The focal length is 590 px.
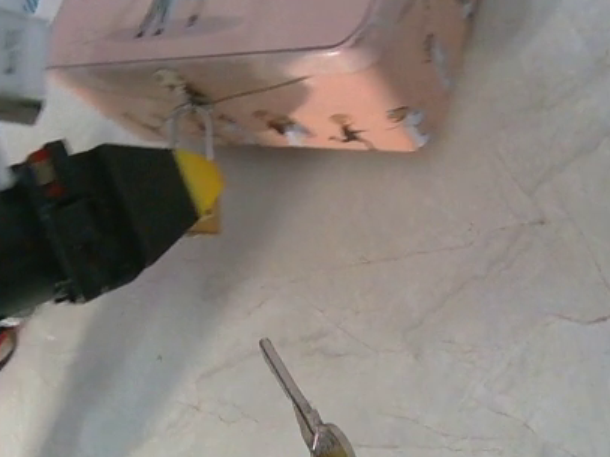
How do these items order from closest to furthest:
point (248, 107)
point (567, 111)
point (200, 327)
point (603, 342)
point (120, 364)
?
point (603, 342) < point (567, 111) < point (248, 107) < point (200, 327) < point (120, 364)

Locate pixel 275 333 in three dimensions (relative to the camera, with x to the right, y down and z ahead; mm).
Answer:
(-18, 64, 353)

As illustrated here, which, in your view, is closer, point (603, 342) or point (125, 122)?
point (603, 342)

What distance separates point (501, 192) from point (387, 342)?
0.316ft

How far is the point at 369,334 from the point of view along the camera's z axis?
0.314 meters

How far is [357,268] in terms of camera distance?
33.2 centimetres

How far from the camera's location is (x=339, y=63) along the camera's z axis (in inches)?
9.98

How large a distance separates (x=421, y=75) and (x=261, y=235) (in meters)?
0.153

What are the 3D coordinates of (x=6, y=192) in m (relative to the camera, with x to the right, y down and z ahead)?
(-0.130, -0.015, 0.264)

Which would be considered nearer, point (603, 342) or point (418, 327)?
point (603, 342)

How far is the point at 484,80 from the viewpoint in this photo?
32.2cm

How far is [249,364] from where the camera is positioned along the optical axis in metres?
0.357

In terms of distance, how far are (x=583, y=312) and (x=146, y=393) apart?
0.290 m

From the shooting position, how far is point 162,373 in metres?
0.401

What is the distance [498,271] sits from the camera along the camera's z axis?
0.282 meters

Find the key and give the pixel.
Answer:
(296, 396)

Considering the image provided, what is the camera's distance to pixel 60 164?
0.256m

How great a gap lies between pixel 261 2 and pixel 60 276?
0.157 m
